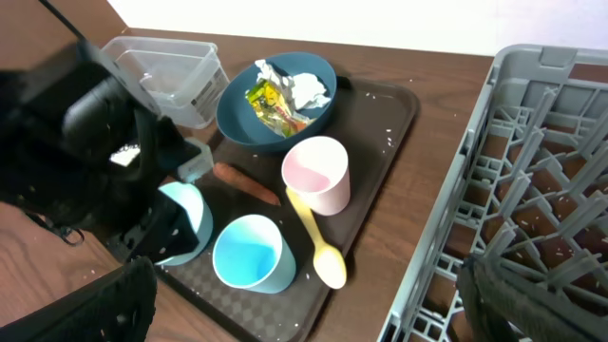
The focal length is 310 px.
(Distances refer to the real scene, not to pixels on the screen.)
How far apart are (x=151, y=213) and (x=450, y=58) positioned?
1.579ft

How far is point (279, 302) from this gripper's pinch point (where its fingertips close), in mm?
295

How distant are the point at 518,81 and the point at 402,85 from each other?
162 mm

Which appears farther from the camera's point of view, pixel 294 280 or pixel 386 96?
pixel 386 96

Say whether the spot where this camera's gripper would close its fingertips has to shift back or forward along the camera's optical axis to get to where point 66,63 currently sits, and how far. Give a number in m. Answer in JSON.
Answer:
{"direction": "forward", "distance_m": 0.099}

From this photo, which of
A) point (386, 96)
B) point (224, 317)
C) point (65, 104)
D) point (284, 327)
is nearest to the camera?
point (65, 104)

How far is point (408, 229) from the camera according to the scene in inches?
14.43

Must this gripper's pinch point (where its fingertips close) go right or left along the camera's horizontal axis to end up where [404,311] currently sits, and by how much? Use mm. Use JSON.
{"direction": "right", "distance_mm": 82}

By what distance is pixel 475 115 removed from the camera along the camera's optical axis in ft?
1.006

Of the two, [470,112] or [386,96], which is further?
[386,96]

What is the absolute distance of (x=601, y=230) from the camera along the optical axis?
305mm

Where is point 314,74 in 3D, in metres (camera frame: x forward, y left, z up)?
(0.520, -0.023, 0.160)

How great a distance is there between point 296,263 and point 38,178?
268 millimetres

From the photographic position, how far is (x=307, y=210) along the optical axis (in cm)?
40.5

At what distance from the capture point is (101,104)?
209 millimetres

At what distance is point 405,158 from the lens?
419mm

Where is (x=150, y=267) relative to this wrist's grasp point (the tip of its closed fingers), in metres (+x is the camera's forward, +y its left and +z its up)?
(0.000, 0.046, 0.005)

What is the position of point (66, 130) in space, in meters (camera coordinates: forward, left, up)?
(0.205, 0.158, 0.026)

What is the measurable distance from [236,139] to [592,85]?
1.463 ft

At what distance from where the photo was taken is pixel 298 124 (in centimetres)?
48.0

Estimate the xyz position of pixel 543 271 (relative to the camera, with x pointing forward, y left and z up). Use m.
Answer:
(0.292, -0.233, -0.097)

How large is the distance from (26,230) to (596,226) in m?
0.849

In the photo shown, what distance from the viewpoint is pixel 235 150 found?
514 millimetres

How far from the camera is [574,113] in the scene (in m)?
0.361

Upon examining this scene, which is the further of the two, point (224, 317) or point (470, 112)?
point (470, 112)

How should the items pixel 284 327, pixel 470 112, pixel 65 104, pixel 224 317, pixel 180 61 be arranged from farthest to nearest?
pixel 180 61 > pixel 470 112 > pixel 224 317 > pixel 284 327 > pixel 65 104

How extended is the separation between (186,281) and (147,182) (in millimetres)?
191
